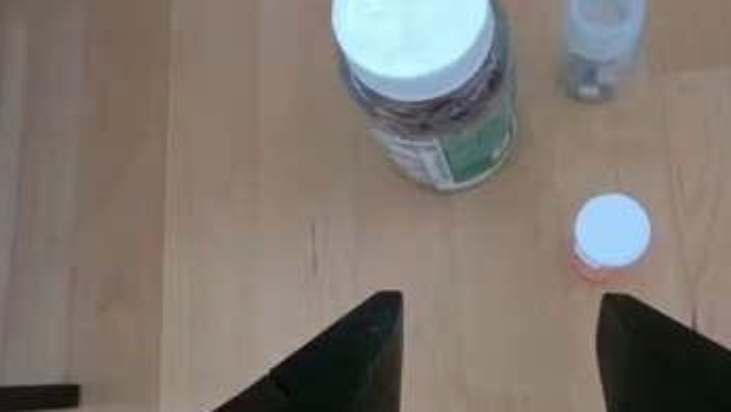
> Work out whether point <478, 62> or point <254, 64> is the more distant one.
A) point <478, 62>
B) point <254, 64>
B
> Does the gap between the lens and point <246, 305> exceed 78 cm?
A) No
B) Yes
A
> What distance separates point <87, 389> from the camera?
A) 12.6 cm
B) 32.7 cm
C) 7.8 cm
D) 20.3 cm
B
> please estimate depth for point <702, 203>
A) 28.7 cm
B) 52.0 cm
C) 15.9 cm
A
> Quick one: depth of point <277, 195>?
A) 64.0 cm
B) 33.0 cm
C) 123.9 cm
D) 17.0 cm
B
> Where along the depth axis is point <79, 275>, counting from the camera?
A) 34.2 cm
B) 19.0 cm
A
